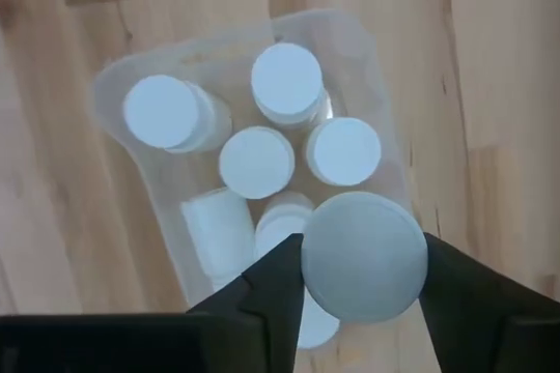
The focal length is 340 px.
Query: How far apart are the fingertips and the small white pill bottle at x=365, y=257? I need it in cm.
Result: Approx. 1.8 cm.
